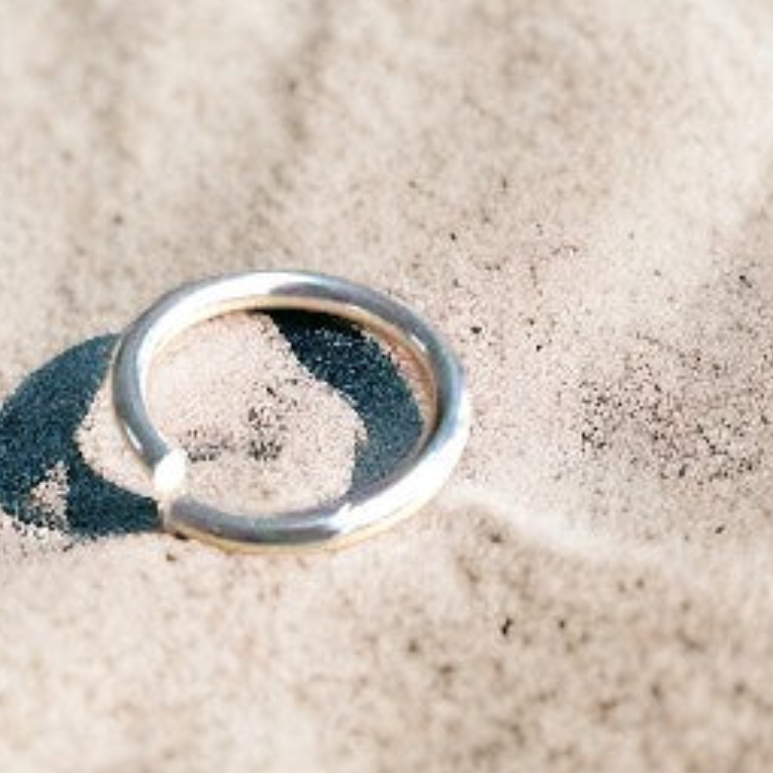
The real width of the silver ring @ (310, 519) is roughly 0.8 inches.
